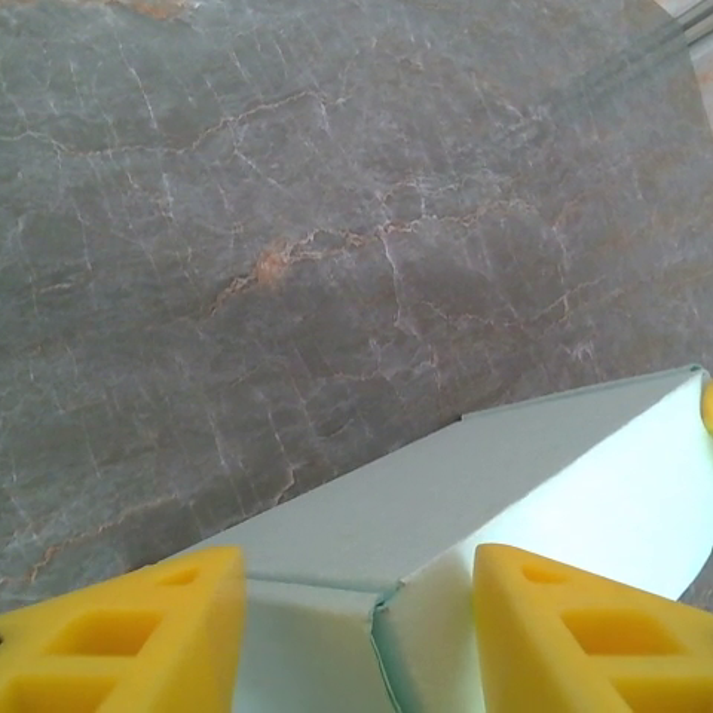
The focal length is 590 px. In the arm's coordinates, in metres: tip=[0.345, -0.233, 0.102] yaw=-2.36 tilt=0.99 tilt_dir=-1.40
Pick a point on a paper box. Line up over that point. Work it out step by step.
Paper box: pixel (605, 479)
Where the gripper would land: (356, 574)
Gap right in the picture ≈ 0.064 m
Gap up in the picture ≈ 0.017 m
Picture right, in the arm's axes = (cos(yaw), sin(yaw)) = (cos(-2.36), sin(-2.36)) = (-0.710, -0.704)
Picture up, in the arm's axes = (-sin(yaw), cos(yaw)) = (0.704, -0.710)
Move = gap right × picture right + gap up × picture up = 0.064 × (-0.710, -0.704) + 0.017 × (0.704, -0.710) = (-0.033, -0.057) m
New position = tip + move = (0.345, -0.233) + (-0.033, -0.057) = (0.312, -0.290) m
Length of the move = √((-0.033)² + (-0.057)²) = 0.066 m
Lined up already (within 0.02 m)? 0.066 ≥ 0.02, so no
